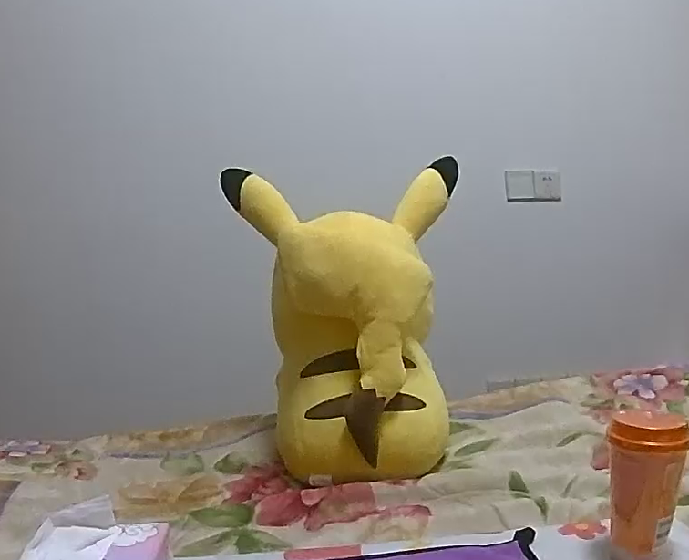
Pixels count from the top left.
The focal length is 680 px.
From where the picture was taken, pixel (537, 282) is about 1.97 m away.
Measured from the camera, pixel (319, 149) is 1.89 m away.
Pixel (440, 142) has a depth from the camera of 1.93 m.
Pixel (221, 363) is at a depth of 1.89 m.
